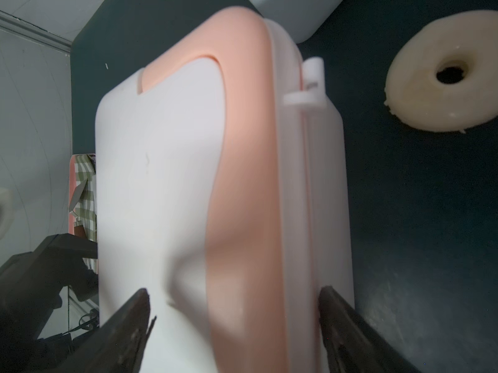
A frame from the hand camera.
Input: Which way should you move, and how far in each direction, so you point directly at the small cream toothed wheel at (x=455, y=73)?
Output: Right: 15.5cm; up: 8.7cm.
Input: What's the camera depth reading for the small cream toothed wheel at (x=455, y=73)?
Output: 14.4cm.
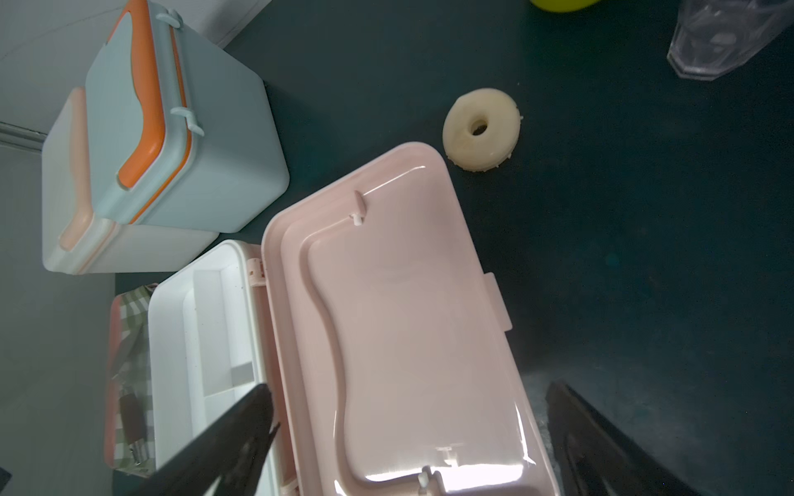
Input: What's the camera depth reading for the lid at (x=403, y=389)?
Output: 18.9cm.
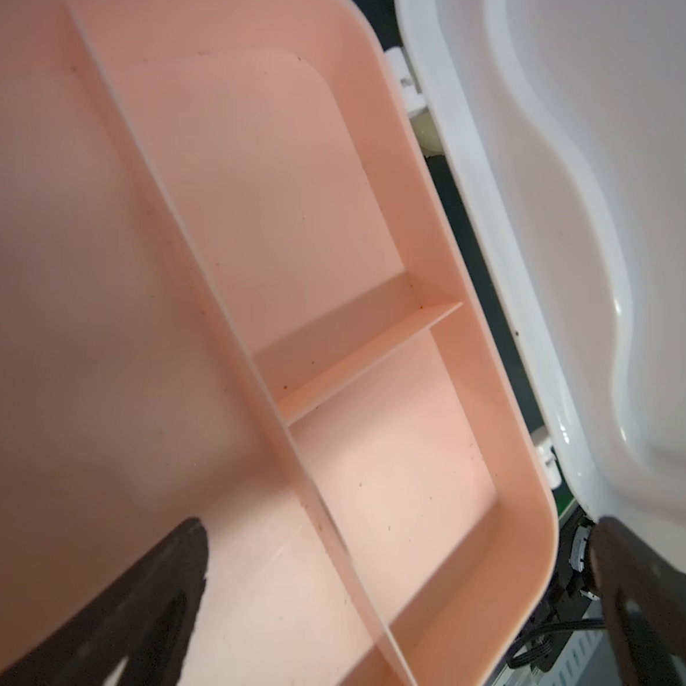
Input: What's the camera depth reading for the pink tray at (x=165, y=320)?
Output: 10.9cm.
